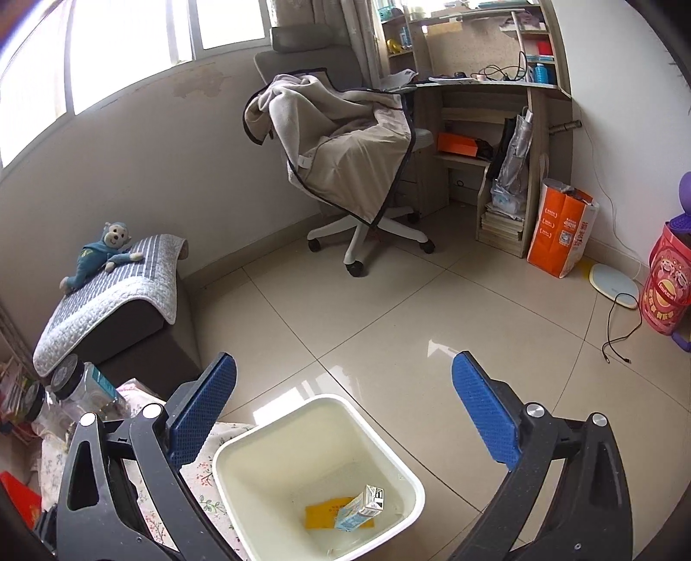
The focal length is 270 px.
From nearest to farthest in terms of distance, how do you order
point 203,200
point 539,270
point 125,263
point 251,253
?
point 125,263 < point 539,270 < point 203,200 < point 251,253

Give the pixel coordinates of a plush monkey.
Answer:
(102,255)

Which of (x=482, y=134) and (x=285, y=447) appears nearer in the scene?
(x=285, y=447)

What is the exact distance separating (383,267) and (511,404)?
98.3 centimetres

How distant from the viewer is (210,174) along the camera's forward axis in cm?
99.5

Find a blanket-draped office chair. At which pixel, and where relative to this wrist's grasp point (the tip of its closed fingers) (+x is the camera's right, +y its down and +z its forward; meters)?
(354, 173), offset (0.024, -0.353, 0.599)

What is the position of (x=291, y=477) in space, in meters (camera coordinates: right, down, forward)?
(-0.099, 0.356, 0.384)

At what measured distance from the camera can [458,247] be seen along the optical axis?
1.074 meters

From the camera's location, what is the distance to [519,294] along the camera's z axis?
30.68 inches

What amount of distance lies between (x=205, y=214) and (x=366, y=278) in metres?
0.764

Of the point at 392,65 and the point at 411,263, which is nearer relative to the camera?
the point at 411,263

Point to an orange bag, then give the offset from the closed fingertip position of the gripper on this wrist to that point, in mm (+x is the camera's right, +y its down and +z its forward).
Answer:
(559,229), offset (755, -225, 576)

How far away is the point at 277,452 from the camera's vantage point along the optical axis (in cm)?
33.7

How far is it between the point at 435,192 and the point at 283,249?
34.04 inches

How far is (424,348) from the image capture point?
2.299ft

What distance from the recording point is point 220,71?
79.2 centimetres

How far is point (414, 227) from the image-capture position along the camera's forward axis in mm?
1274

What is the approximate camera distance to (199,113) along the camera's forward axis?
841mm

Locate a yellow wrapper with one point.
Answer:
[322,516]

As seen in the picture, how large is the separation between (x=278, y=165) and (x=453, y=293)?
964mm

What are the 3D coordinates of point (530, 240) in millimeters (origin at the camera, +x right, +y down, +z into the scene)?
(747, -172, 881)

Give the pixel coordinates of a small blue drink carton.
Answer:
[361, 512]

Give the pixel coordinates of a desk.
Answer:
(497, 86)
